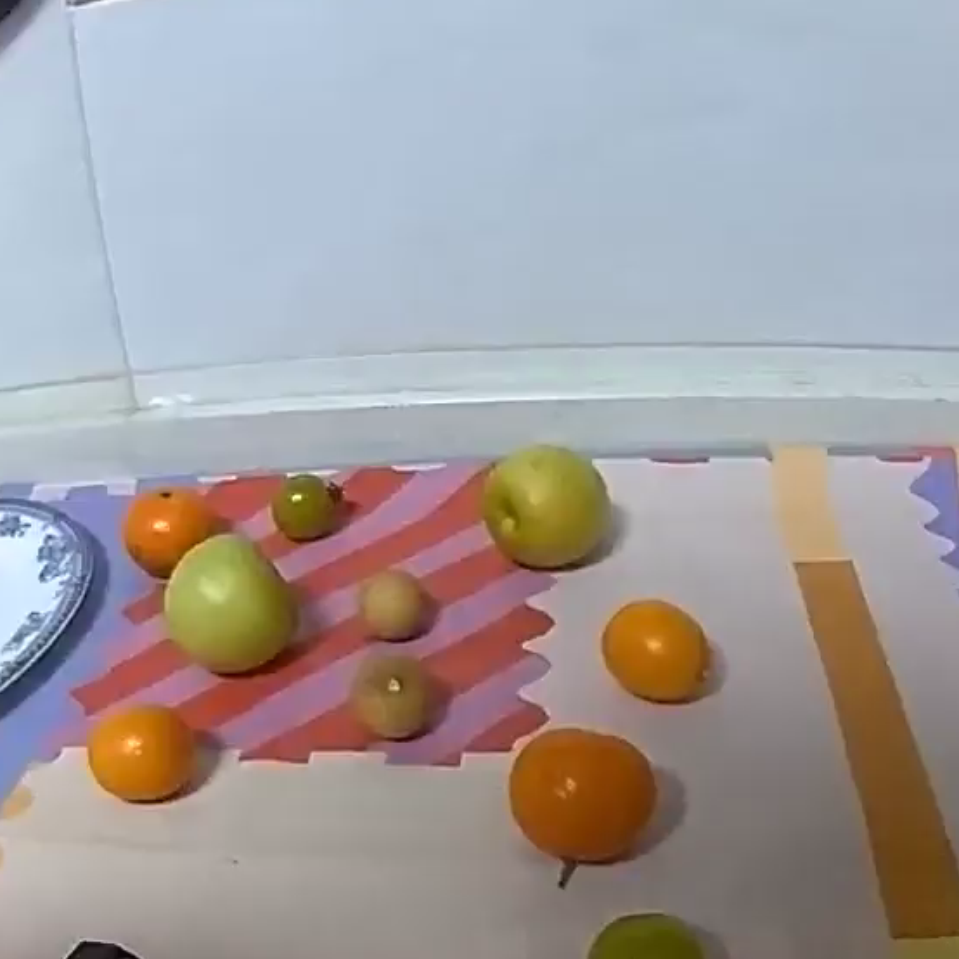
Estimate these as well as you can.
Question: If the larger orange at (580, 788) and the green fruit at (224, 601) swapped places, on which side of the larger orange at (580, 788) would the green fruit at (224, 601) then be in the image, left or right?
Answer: right

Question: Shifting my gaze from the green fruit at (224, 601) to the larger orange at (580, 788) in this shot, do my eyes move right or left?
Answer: right

